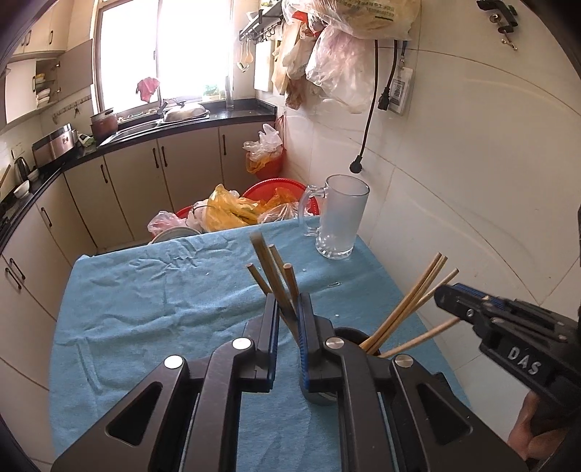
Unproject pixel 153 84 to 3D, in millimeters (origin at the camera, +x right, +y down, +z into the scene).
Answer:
(-925, -1077, 1027)

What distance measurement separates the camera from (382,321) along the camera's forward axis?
1.118ft

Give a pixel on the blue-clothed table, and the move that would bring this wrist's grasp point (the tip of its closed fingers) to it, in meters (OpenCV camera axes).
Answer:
(145, 291), offset (-0.266, 0.057, 0.216)

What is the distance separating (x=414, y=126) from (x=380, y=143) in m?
0.13

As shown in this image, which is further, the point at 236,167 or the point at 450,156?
the point at 236,167

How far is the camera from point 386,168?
0.51 m

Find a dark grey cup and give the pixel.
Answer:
[321,397]

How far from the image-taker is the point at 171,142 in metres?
1.05

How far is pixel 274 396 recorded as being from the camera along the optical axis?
0.807ft

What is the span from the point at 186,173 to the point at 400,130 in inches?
46.89

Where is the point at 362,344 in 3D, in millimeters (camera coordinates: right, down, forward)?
(79, 109, 212)

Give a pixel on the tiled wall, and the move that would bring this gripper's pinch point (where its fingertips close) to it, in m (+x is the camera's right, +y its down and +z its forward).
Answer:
(472, 182), offset (0.333, -0.143, 0.160)

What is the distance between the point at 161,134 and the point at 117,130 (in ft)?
2.06

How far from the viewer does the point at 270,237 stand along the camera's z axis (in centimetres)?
47.9

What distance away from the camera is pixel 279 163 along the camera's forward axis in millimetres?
1170

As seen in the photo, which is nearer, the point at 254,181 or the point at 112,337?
the point at 112,337

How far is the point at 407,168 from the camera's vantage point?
1.447ft

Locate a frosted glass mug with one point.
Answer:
(340, 218)

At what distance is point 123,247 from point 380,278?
1709 millimetres

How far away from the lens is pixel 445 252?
38.5 centimetres
